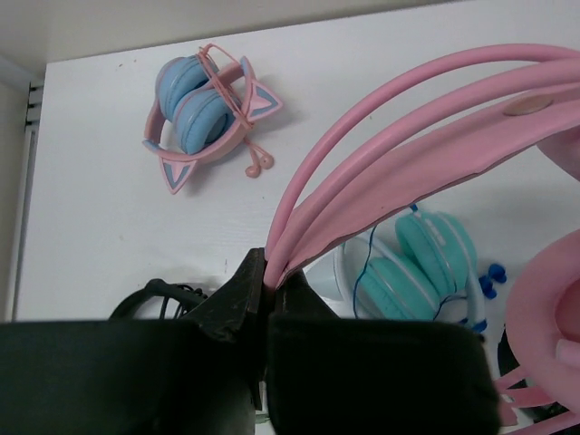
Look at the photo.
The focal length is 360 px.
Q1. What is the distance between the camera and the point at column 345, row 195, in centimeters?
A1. 10.5 centimeters

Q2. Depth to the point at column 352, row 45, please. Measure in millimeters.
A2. 461 millimeters

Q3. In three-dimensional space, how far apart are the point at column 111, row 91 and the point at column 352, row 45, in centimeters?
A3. 35.2 centimeters

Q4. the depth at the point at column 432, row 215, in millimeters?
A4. 348 millimeters

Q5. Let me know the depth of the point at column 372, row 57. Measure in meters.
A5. 0.452 meters

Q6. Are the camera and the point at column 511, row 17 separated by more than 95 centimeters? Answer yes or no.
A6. No

